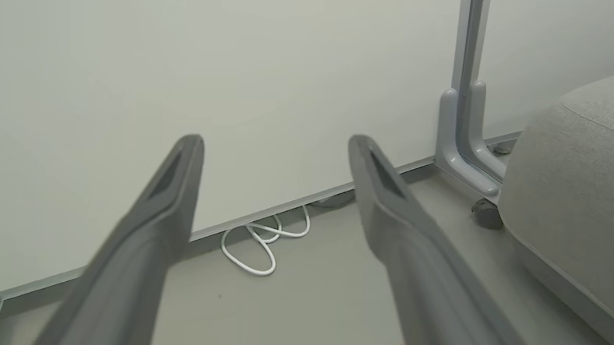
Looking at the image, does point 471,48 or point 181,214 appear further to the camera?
point 471,48

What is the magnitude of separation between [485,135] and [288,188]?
19.91 inches

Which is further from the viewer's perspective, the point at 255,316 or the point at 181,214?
the point at 255,316

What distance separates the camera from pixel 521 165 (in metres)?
0.592

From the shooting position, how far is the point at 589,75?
957mm

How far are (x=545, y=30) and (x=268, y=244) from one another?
2.515ft

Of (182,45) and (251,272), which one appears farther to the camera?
(251,272)

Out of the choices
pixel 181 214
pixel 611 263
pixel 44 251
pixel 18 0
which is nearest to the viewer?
pixel 181 214

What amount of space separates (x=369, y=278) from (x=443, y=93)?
40.8 cm

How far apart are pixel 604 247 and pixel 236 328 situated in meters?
0.544

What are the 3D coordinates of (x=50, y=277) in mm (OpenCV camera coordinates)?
(-460, 190, 674)

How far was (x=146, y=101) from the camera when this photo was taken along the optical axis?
0.573 meters

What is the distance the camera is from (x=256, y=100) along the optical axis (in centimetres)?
64.6

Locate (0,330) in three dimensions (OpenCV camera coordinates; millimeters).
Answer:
(-555, 289, 678)

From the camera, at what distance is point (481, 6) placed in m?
0.722

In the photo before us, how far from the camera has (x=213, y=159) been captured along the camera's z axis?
0.674 meters

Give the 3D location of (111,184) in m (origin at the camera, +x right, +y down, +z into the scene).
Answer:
(-0.328, 0.020, 0.625)

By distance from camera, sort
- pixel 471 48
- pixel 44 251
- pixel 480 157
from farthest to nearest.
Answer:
pixel 480 157 > pixel 471 48 > pixel 44 251

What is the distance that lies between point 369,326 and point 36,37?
2.181ft

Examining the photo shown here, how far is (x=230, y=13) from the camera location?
551mm

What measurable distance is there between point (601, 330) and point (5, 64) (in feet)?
2.938

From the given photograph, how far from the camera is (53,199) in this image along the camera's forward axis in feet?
1.968

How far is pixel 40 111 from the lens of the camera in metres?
0.521
